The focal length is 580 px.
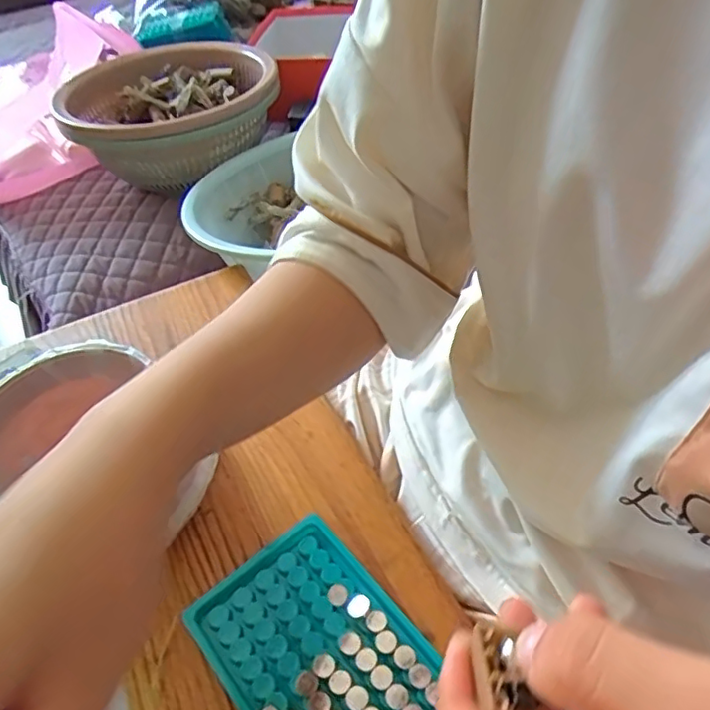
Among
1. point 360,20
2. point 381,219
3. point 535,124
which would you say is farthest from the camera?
point 381,219

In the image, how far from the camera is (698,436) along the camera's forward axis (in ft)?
0.680

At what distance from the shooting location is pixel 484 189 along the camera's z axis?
258mm

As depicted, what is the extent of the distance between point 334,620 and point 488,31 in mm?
295

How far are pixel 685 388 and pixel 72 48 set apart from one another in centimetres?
86.0

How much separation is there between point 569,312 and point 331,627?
21.1 cm

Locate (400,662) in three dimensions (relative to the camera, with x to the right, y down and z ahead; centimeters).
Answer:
(2.4, 16.0, 30.4)

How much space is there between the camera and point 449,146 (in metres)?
0.263

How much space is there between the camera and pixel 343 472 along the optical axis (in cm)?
39.6

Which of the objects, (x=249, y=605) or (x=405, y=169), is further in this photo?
(x=249, y=605)

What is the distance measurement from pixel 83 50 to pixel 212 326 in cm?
75.7

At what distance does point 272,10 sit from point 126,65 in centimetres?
27.7

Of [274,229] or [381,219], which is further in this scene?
[274,229]

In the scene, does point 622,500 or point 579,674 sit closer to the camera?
point 579,674

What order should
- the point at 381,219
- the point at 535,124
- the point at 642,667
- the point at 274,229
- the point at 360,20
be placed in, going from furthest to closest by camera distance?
the point at 274,229, the point at 381,219, the point at 360,20, the point at 535,124, the point at 642,667

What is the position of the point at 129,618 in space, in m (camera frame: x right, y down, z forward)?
(-0.063, 0.073, 0.162)

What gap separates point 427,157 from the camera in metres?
0.266

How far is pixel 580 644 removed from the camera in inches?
5.01

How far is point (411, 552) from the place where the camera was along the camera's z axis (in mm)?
353

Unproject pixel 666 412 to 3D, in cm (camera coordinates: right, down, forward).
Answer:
(11.9, 2.2, 22.4)

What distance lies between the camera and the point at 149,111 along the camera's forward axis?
2.494ft

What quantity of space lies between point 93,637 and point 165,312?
38.6 cm

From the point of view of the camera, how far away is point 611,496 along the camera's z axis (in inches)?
9.87
